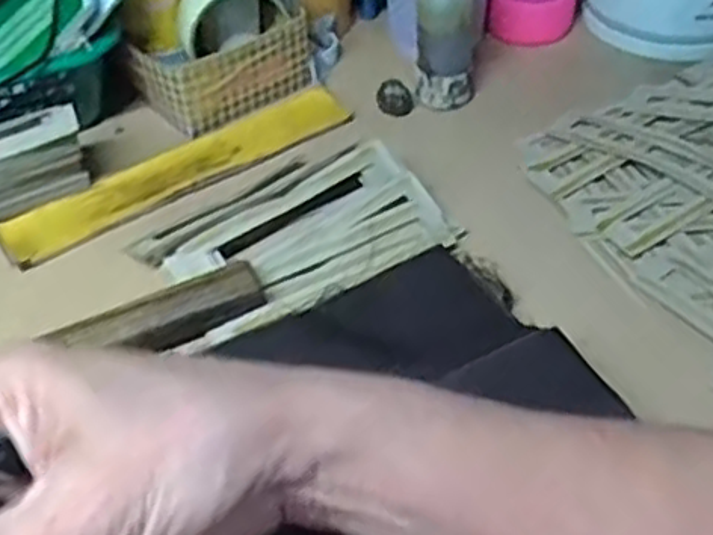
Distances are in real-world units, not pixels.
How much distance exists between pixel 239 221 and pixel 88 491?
39.3 cm

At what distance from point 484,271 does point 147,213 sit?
0.775 ft

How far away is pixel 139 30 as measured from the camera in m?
0.727

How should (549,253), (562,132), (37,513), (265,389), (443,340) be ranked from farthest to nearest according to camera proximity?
(562,132), (549,253), (443,340), (265,389), (37,513)

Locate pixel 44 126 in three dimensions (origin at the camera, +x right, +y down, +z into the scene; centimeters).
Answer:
(-21.0, -9.5, 62.0)

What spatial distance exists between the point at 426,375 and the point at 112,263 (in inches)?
8.77

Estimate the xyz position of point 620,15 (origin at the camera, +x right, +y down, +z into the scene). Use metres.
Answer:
(0.226, -0.216, 0.787)

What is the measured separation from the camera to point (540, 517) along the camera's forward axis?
27.1cm

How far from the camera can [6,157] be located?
608mm

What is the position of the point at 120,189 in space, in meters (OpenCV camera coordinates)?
(-0.168, -0.055, 0.652)

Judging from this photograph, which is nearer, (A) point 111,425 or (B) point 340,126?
(A) point 111,425

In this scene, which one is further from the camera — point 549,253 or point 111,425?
point 549,253

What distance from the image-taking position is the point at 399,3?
0.776 meters

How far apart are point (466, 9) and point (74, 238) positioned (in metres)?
0.325

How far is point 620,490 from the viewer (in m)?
0.272

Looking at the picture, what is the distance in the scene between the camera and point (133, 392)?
9.42 inches

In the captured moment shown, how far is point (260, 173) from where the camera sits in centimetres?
68.2

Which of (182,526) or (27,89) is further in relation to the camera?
(27,89)

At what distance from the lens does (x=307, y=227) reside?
59.0 cm

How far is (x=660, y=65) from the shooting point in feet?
2.500

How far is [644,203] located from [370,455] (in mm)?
428

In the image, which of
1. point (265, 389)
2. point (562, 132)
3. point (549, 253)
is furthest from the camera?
point (562, 132)
